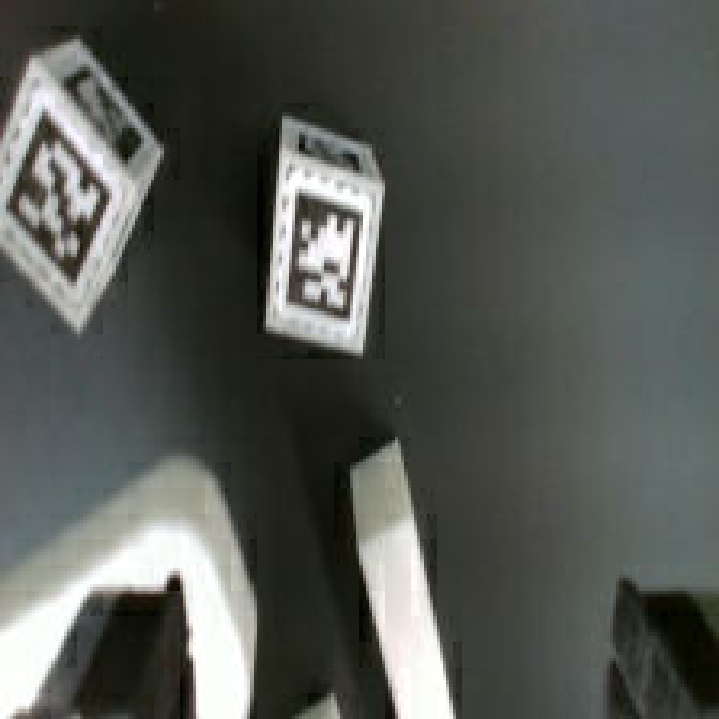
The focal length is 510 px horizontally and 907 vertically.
Question: Calculate the distance from pixel <627, 187> to pixel <377, 502>. In mm, please.
Answer: 115 mm

Question: Is pixel <447, 319> more than 300 mm from where the picture was taken?
Answer: no

Question: Is pixel <332, 264> in excess of 200 mm from the lens?
Answer: no

Question: distance camera pixel <306, 412>
In mm, please.
Answer: 195 mm

Question: If you stretched a string from pixel <505, 69> straight to pixel <332, 264>, how long would it be, in mm?
Answer: 74 mm

